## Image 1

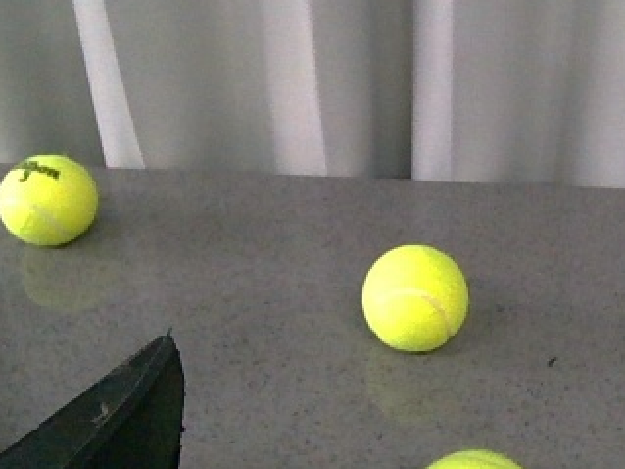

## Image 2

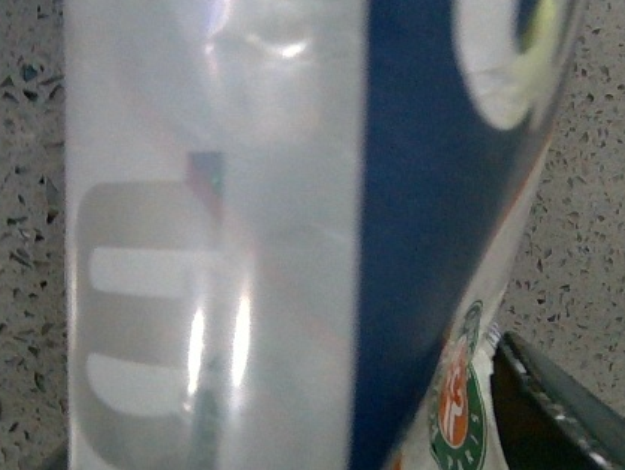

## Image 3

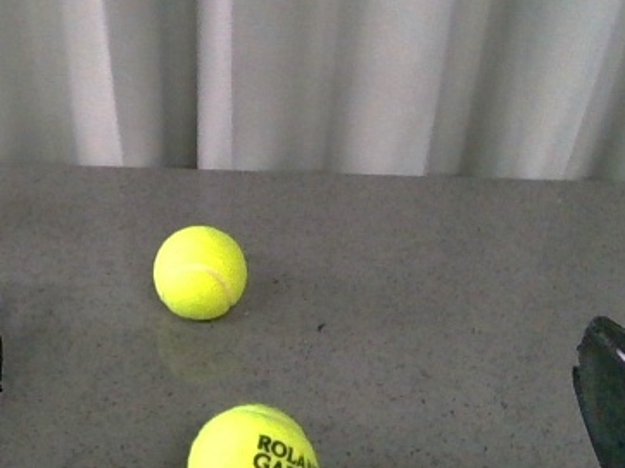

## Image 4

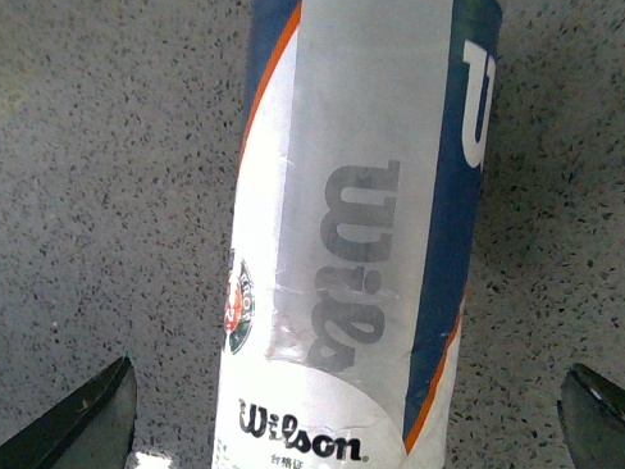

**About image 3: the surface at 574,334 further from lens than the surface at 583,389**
Yes

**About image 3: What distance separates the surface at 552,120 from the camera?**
28.5 in

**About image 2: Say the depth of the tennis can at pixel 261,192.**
2.4 in

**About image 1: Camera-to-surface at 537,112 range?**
27.1 in

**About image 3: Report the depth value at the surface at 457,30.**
26.1 in

